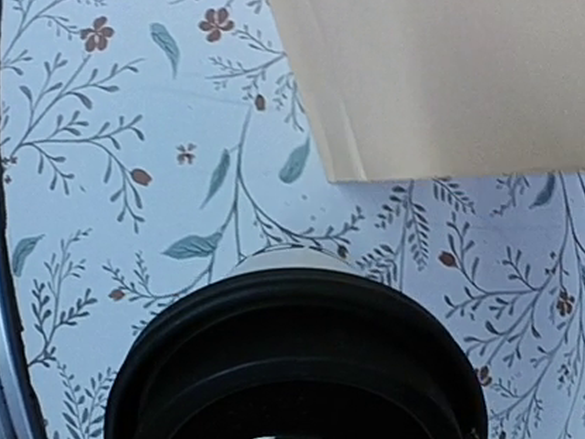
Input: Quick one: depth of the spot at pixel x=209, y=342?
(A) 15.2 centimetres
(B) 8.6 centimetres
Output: B
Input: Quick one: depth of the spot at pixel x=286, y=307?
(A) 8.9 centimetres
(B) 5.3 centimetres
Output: A
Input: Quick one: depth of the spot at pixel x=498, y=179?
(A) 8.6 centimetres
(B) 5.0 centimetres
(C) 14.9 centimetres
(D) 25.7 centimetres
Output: D
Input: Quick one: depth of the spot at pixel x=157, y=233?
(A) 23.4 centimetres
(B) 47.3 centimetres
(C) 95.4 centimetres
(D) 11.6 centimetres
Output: A
